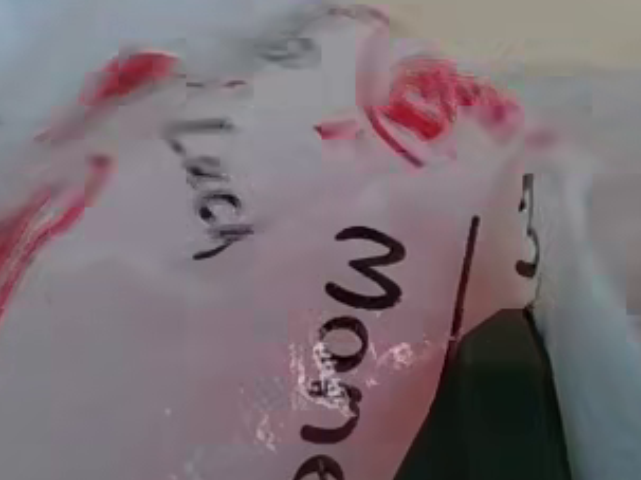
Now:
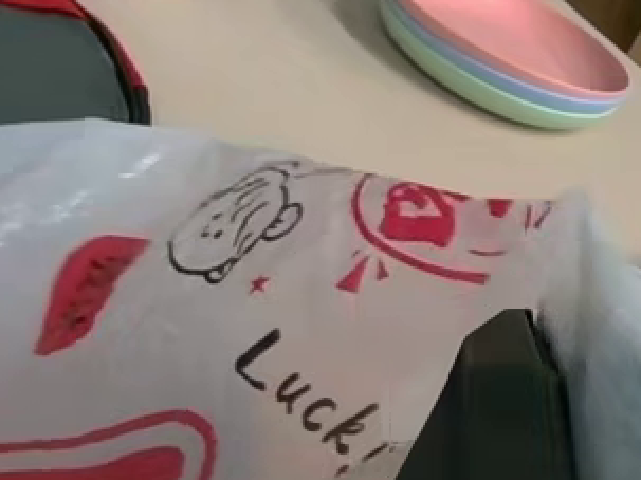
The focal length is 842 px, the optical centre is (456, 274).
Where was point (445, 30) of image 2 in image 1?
out of view
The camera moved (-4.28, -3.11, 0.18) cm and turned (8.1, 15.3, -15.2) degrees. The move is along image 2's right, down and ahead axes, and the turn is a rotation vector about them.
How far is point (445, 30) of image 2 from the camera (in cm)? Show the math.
In image 1: out of view, so can't triangulate
Depth by eye ≈ 52.1 cm
